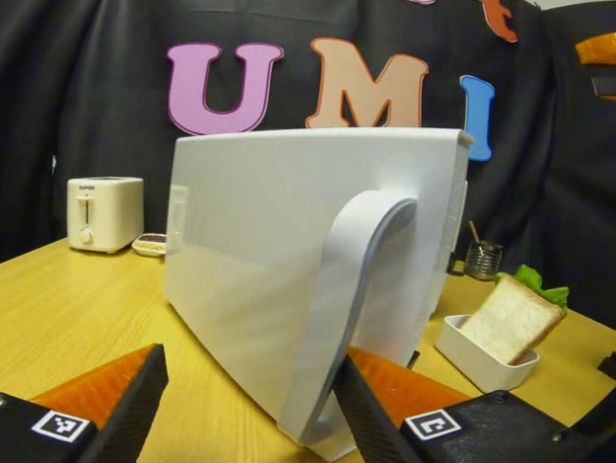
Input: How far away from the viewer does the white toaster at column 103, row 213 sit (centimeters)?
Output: It's about 50.1 cm away.
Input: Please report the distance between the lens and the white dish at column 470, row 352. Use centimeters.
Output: Its depth is about 28.6 cm.
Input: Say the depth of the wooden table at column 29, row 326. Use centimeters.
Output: Its depth is about 22.2 cm.
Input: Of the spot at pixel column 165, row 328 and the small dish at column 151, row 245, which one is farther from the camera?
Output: My answer is the small dish at column 151, row 245.
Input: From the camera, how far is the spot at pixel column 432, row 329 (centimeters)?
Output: It's 42.7 cm away.
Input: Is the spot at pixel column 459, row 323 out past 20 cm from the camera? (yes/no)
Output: Yes
